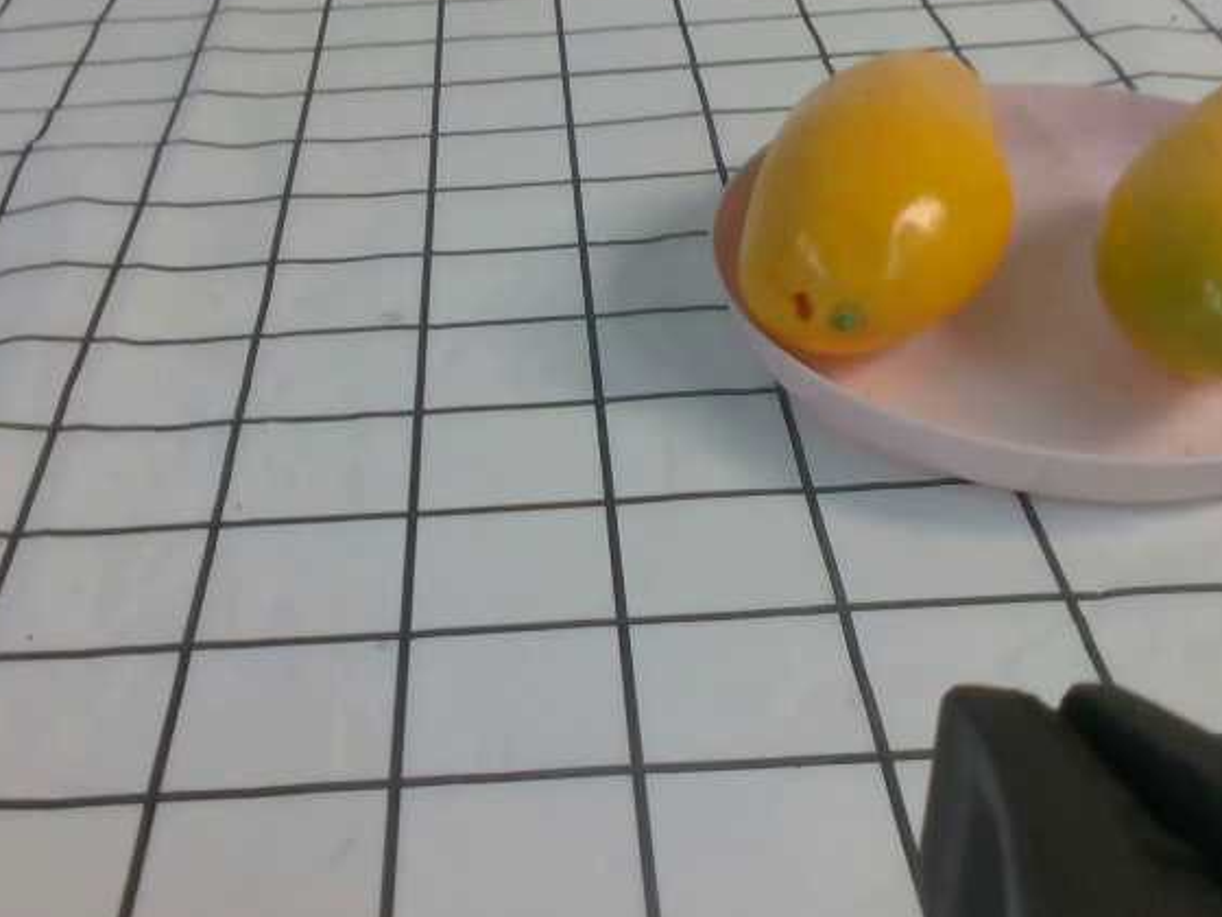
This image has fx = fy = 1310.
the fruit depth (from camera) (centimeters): 30.6
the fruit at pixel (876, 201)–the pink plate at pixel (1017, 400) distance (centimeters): 6.8
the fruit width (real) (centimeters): 6.2
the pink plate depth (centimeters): 33.5
